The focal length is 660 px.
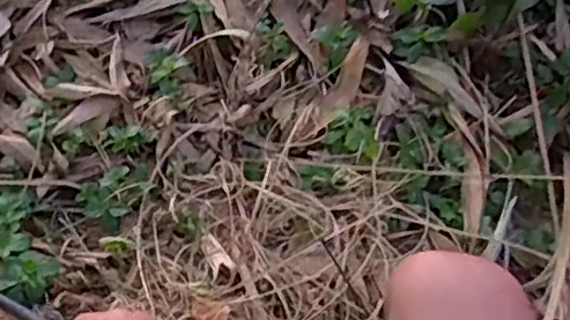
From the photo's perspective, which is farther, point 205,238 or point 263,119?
point 263,119

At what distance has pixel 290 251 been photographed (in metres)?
0.892

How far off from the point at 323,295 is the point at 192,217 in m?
0.197

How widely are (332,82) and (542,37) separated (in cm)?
37.7

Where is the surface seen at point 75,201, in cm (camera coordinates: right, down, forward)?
(-28.4, 5.7, 87.0)

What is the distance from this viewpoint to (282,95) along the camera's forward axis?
3.432 feet

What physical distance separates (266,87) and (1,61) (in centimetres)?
40.8

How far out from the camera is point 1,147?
33.22 inches

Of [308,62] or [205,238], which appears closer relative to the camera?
[205,238]

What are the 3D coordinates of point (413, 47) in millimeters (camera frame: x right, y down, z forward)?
(193, -172, 1065)

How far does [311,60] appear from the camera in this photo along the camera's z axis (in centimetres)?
108.6

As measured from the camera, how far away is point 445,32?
1.101 m

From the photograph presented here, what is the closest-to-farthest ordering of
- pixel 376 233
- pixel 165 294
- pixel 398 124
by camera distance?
pixel 165 294, pixel 376 233, pixel 398 124

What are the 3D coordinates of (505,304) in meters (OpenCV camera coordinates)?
(0.159, 0.106, 0.511)

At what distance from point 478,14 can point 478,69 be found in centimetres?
9.7

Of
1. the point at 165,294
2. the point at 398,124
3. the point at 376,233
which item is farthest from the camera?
the point at 398,124

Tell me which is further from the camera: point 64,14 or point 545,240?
point 64,14

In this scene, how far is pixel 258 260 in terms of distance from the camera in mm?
857

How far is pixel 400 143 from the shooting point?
0.974 m

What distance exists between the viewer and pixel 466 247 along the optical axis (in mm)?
888

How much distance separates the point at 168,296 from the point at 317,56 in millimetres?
479

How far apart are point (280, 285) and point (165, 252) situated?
0.528 feet

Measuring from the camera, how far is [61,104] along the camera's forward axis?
0.955 meters
